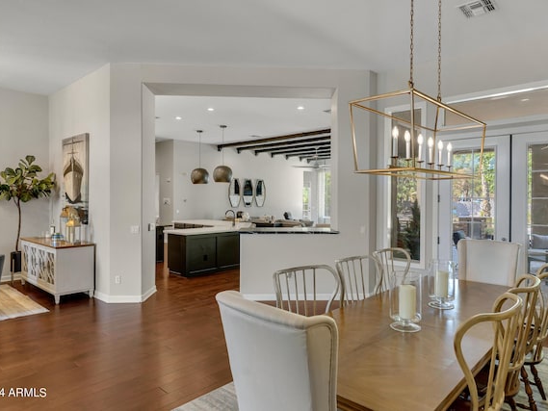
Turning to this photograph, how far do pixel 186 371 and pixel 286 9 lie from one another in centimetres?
322

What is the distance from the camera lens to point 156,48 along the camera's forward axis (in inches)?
169

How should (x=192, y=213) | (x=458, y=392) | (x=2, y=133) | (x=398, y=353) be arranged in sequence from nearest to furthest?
(x=458, y=392), (x=398, y=353), (x=2, y=133), (x=192, y=213)

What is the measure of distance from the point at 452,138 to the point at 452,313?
2799mm

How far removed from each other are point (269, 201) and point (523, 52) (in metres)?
9.82

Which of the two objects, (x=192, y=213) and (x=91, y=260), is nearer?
(x=91, y=260)

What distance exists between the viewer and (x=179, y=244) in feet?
21.2

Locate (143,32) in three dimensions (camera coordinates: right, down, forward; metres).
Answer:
(-1.35, -1.81, 3.88)

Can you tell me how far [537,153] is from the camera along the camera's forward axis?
3.75m

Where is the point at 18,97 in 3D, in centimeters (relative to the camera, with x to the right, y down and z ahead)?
(-415, -176, 613)

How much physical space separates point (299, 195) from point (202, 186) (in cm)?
435

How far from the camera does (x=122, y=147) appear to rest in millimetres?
4800

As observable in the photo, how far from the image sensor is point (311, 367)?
1019 mm

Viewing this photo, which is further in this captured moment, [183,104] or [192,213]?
[192,213]

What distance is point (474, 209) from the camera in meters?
4.13

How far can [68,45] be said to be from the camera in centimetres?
428

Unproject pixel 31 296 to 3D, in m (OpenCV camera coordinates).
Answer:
(-3.31, 1.25, 5.13)

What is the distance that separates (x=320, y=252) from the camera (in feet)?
15.9

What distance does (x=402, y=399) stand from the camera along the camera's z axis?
3.93ft

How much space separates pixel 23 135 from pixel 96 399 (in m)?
5.28

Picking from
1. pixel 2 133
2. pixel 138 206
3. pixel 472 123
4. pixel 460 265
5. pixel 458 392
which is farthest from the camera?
pixel 2 133

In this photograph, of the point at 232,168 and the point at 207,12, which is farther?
the point at 232,168

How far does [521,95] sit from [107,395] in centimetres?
476
